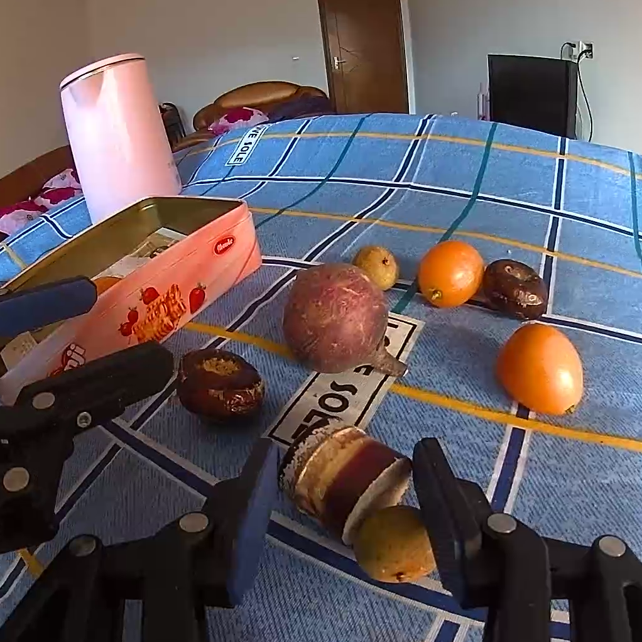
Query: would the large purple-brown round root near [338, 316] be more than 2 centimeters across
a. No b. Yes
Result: b
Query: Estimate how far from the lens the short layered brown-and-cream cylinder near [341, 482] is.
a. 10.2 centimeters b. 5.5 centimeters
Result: a
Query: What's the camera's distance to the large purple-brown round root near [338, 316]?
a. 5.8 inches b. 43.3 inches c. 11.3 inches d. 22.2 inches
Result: a
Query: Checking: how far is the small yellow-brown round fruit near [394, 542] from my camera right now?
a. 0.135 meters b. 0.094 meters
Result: b
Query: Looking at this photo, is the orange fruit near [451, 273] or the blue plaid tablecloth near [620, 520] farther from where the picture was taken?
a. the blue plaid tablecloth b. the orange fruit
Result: b
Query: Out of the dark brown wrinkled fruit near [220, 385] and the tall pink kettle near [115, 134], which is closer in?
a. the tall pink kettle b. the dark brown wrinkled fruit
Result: b
